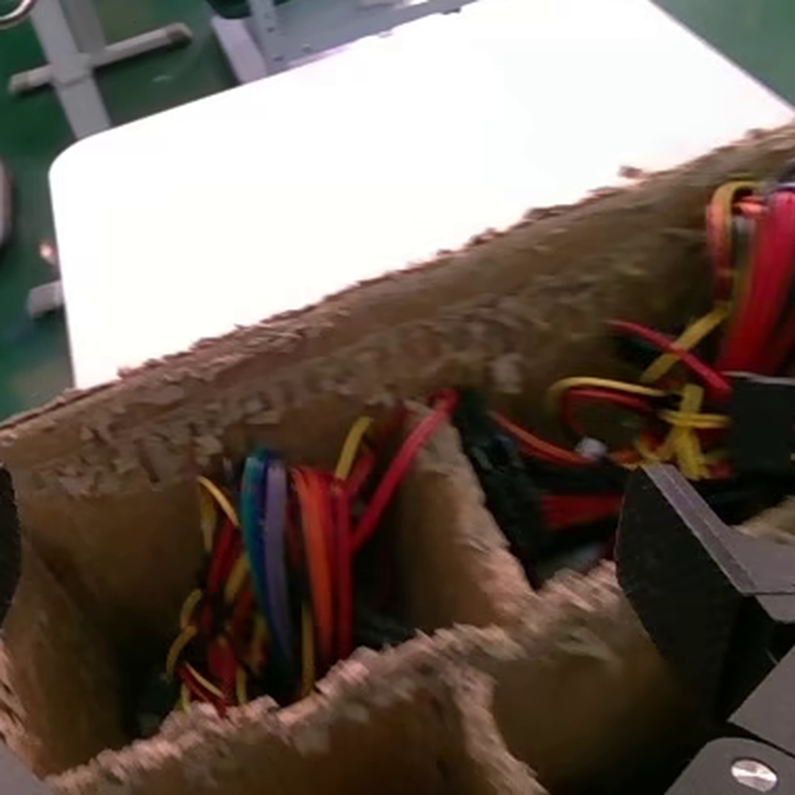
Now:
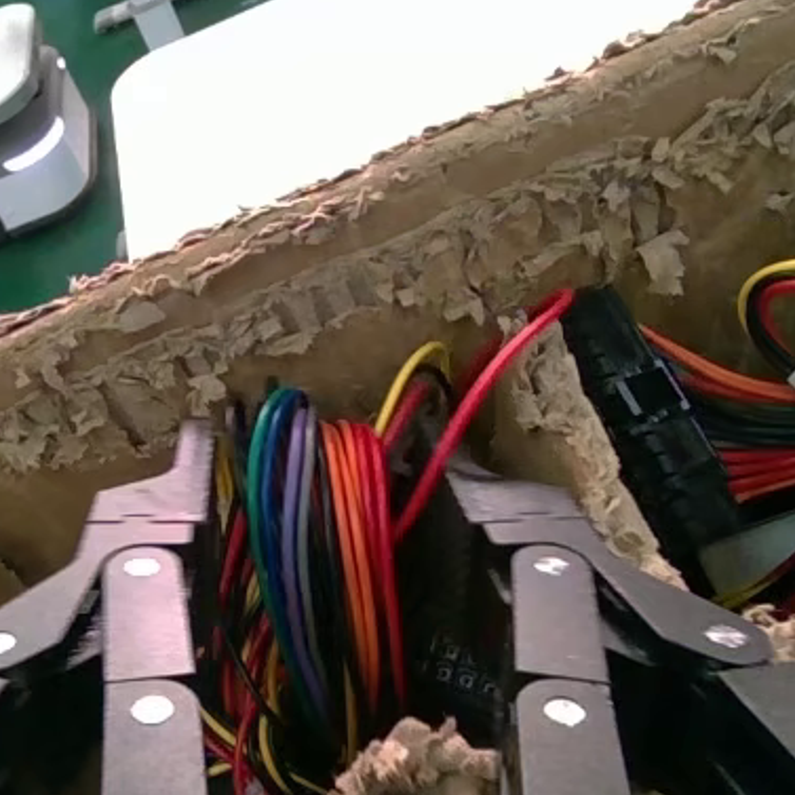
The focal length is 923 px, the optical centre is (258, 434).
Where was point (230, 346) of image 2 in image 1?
[227, 417]
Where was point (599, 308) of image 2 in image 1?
[466, 401]
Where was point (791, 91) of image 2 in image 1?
[583, 273]
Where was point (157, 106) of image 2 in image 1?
[95, 194]
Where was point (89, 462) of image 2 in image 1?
[122, 493]
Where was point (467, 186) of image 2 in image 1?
[384, 320]
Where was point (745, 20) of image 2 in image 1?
[554, 229]
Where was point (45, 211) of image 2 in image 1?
out of view
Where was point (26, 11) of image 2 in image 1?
out of view
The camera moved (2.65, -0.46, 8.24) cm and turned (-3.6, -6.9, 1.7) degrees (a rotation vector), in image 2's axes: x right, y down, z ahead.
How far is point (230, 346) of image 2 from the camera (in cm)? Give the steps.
Same point in image 1: (227, 417)
Lens distortion: small
With the camera's turn undone = (227, 417) rotated by (3.6, 6.9, -1.7) degrees = (337, 358)
Parallax in x = 337 - 230 = 107 px
Pixels from centre = 337 - 258 = 79 px
Depth = (focal length * move right - pixels from centre * move ahead) / parallax = (923 * 2.65 - 79 * 8.24) / 107 = (2445.95 - 650.96) / 107 = 1794.99 / 107 = 16.8 cm
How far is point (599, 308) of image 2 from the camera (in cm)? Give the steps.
Same point in image 1: (466, 401)
Lens distortion: small
With the camera's turn undone = (466, 401) rotated by (3.6, 6.9, -1.7) degrees = (586, 332)
Parallax in y = 332 - 308 = 24 px
Pixels from centre = 332 - 434 = -102 px
Depth = (focal length * move down - pixels from centre * move ahead) / parallax = (923 * (-0.46) - (-102) * 8.24) / 24 = (-424.58 - (-840.48)) / 24 = 415.9 / 24 = 17.3 cm
